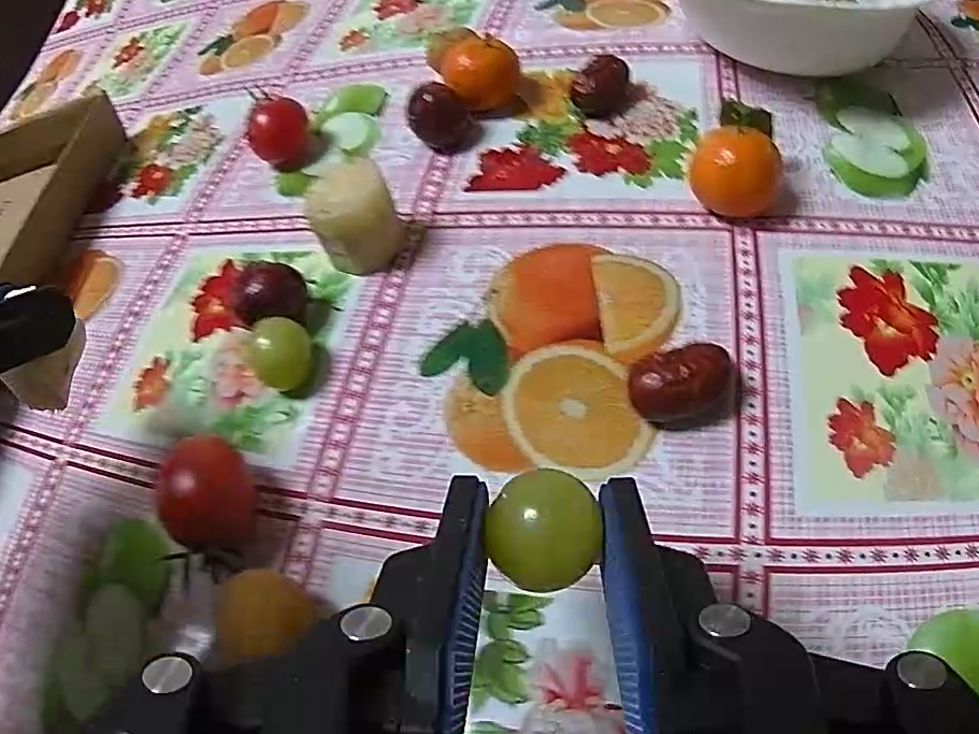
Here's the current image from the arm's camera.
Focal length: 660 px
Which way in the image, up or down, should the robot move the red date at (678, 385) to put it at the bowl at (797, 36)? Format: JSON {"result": "up"}
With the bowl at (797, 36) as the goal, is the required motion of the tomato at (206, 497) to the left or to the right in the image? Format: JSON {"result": "right"}
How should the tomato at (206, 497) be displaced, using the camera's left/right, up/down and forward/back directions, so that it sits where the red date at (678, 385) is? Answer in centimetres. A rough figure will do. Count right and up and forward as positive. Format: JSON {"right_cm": 13, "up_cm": 3, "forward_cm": 1}
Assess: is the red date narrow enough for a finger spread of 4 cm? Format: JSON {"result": true}
